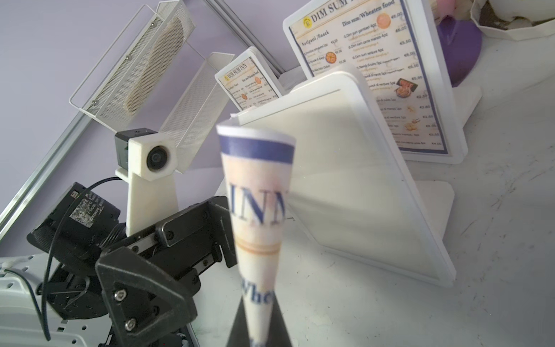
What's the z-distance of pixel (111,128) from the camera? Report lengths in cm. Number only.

48.7

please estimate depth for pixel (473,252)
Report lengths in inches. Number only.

9.7

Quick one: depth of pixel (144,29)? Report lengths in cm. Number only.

61.1

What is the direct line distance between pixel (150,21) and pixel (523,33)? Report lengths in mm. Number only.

750

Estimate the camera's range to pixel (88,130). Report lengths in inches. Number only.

22.5

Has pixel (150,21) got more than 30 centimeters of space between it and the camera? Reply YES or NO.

YES

